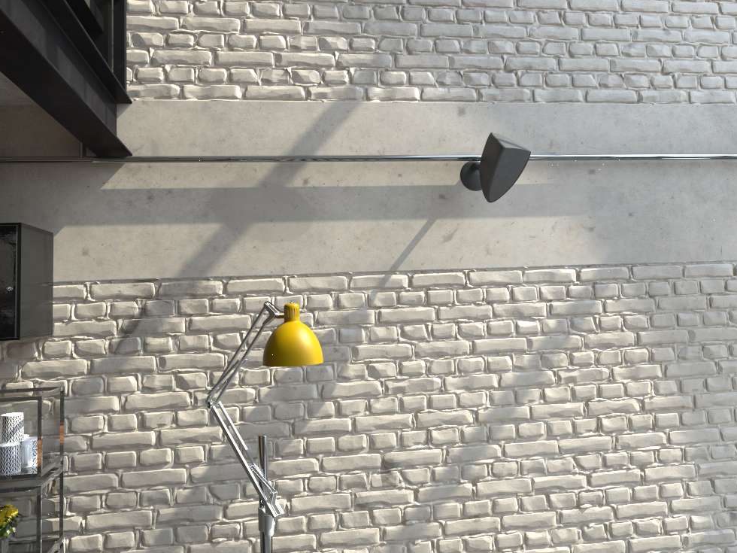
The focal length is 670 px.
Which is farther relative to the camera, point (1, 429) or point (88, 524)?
point (88, 524)

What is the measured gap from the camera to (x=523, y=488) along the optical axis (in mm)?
3046

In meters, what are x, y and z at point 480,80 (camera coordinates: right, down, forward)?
(0.53, -0.92, 3.08)

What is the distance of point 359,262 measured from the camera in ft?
9.73

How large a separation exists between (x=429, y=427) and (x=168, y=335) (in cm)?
120

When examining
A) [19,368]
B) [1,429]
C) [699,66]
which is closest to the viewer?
[1,429]

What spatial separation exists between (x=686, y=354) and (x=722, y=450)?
1.56 feet

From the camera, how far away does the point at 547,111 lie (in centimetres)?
313

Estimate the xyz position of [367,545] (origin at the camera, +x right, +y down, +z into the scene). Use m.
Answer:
(0.00, 1.15, 2.93)

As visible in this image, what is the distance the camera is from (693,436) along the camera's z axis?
3.18m

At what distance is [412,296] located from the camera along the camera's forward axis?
9.83 ft

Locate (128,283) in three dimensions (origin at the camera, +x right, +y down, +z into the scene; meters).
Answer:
(-1.01, 0.03, 2.81)

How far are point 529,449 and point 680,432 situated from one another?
0.75m

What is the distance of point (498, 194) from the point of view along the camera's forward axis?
2886 millimetres

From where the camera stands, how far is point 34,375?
2742 mm

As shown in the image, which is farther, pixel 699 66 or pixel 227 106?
pixel 699 66

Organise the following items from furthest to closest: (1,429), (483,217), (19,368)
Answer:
(483,217) > (19,368) > (1,429)

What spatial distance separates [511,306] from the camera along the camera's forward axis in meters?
3.07

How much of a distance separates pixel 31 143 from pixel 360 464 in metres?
1.95

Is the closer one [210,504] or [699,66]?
[210,504]

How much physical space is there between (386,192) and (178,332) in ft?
3.58

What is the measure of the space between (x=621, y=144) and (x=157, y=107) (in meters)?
2.17

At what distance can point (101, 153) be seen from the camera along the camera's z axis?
276 cm
